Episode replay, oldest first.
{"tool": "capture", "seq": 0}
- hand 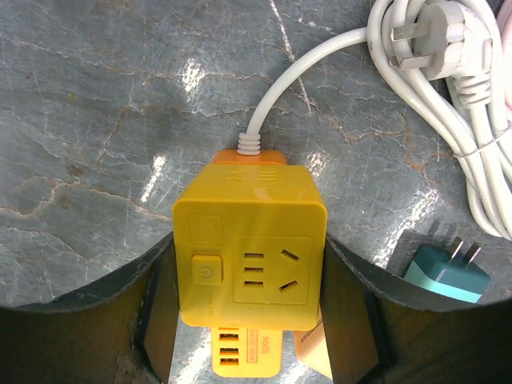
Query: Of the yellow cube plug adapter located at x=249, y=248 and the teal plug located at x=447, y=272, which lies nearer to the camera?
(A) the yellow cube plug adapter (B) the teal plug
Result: A
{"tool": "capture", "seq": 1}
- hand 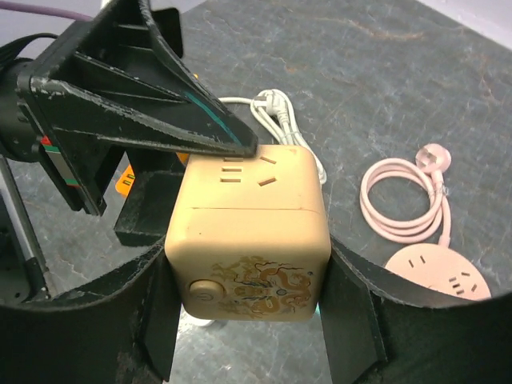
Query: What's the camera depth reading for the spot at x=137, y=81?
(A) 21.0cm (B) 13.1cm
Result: B
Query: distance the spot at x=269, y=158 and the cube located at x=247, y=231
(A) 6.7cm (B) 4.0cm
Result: B
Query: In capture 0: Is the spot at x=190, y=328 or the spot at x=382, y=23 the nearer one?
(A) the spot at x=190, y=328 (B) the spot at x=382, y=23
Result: B
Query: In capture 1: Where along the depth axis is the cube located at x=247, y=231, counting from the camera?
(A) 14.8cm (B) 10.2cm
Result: B
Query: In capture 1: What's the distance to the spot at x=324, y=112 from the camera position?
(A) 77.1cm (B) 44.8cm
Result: B
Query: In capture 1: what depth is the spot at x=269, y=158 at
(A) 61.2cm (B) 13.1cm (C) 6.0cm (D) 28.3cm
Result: B
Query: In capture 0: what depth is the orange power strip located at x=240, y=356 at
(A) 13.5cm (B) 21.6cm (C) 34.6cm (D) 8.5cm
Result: B
